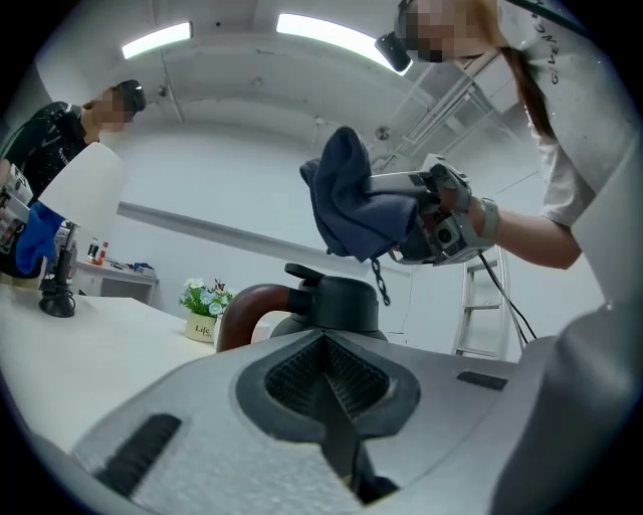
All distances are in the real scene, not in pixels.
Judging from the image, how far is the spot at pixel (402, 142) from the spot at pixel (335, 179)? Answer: That's roughly 254 centimetres.
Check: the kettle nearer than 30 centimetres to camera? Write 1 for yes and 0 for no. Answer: 1
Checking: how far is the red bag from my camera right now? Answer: I don't see a red bag.
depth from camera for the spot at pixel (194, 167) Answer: It's 144 centimetres away.
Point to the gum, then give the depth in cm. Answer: The camera can't see the gum from here.
